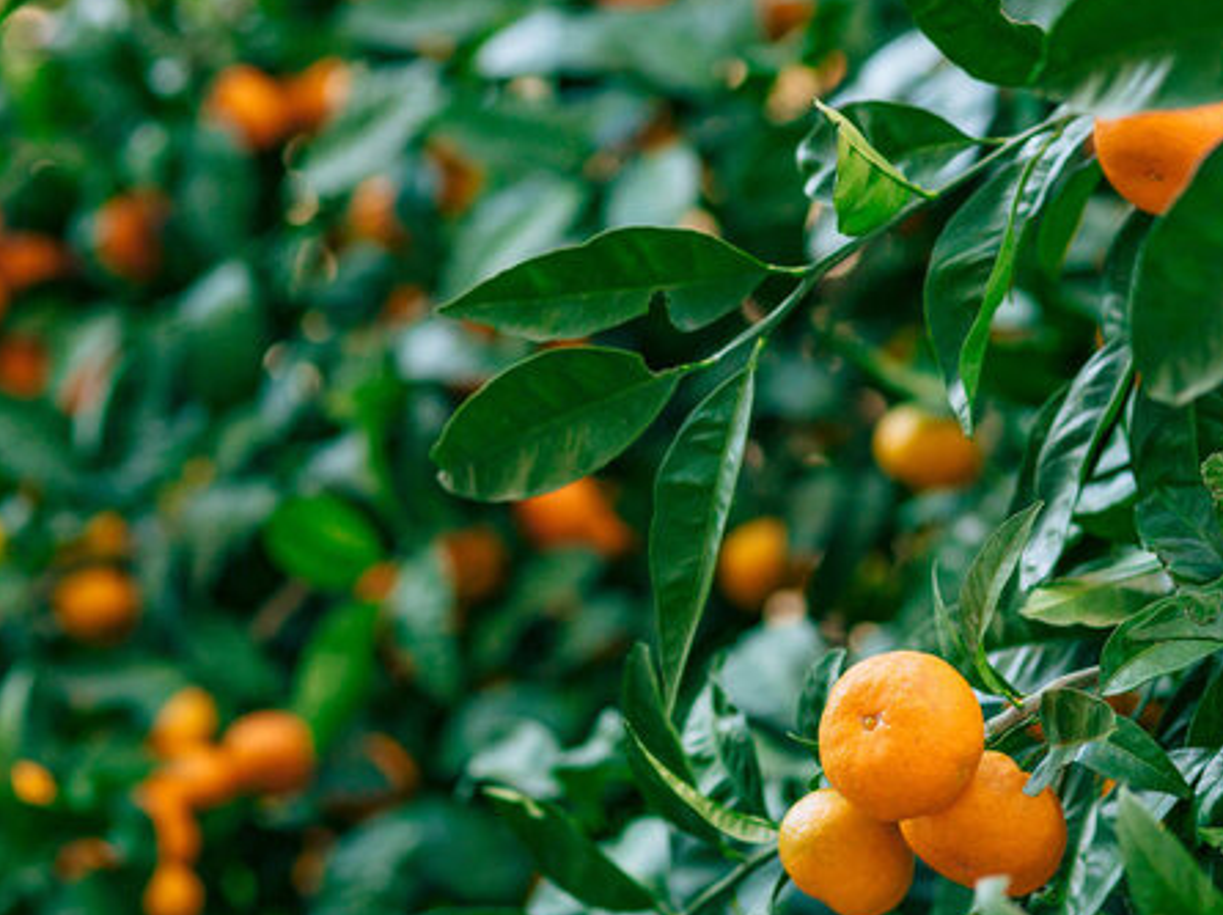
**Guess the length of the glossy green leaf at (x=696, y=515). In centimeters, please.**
10.2 centimeters

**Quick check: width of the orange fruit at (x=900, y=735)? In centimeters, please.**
4.5 centimeters

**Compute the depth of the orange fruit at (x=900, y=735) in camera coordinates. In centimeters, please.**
60.7 centimeters

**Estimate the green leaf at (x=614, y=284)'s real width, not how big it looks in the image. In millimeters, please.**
27 millimeters

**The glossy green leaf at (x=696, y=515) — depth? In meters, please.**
0.664 meters

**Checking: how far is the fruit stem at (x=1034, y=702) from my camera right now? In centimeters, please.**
63.7 centimeters

